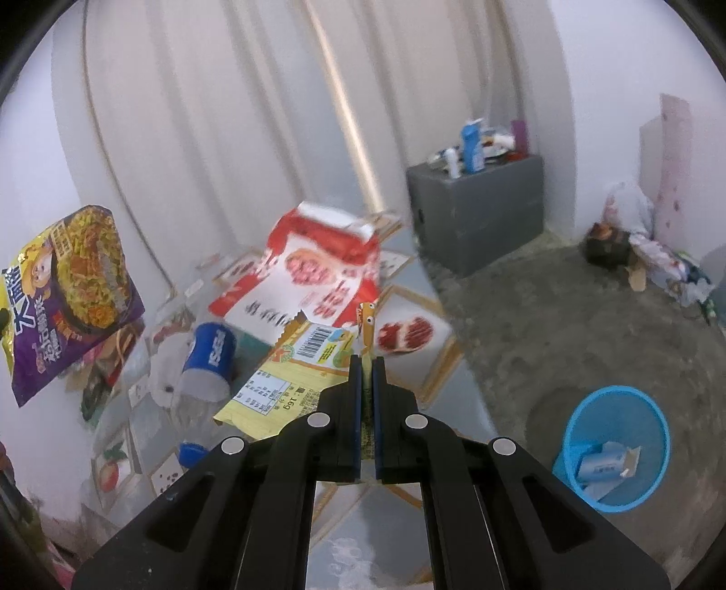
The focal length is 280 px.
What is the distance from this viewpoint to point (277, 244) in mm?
358

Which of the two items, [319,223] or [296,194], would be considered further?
[296,194]

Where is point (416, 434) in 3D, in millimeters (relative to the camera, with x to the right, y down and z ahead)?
(13, 37, 71)

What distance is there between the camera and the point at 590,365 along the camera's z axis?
0.604m

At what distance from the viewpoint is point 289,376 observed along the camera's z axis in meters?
0.135

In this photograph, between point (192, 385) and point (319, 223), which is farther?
point (319, 223)

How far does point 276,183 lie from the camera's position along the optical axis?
1.072 meters

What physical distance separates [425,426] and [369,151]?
1076mm

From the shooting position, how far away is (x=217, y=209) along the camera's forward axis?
1.074 metres

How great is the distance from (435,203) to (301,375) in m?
0.945

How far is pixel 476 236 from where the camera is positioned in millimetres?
953

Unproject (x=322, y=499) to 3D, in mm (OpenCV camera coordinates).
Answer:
(-42, 172, 196)

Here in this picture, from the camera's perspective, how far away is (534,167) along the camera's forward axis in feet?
2.927

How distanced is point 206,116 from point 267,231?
613mm

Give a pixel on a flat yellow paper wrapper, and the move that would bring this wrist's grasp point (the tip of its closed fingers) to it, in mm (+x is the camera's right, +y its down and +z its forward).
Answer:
[291, 377], offset (-41, 2, 5)

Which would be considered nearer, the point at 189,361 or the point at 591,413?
the point at 189,361

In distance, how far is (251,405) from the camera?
0.121 metres

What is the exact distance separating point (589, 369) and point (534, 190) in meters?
0.748
